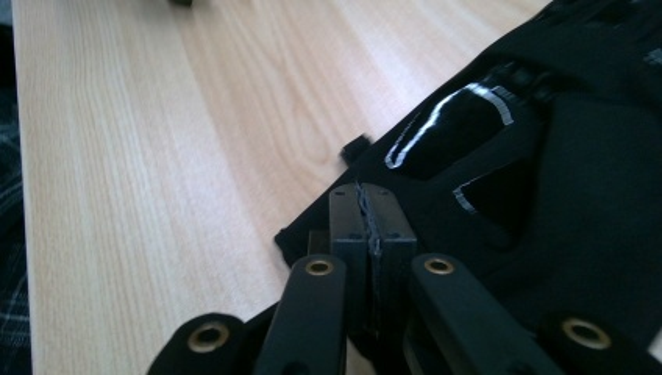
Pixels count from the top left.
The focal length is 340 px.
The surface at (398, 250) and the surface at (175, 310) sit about 0.08 m from each other.
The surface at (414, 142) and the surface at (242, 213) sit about 0.07 m from each other.
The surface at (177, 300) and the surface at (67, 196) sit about 0.07 m from each other.
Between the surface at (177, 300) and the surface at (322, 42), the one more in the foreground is the surface at (177, 300).
